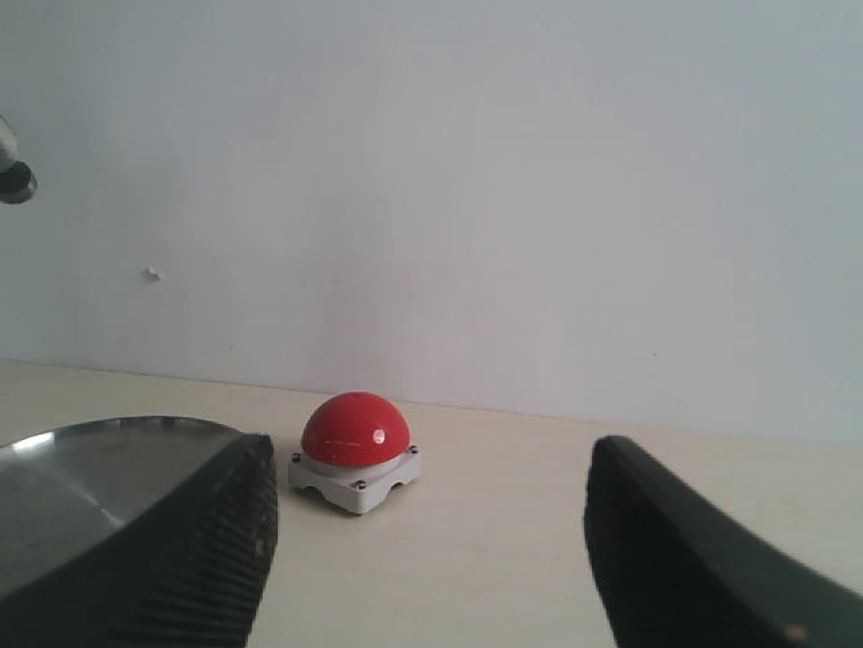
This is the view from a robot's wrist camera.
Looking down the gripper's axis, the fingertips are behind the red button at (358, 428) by 358 mm.
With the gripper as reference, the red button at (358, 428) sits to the left.
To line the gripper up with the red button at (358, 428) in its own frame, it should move 54 mm left and 207 mm down.
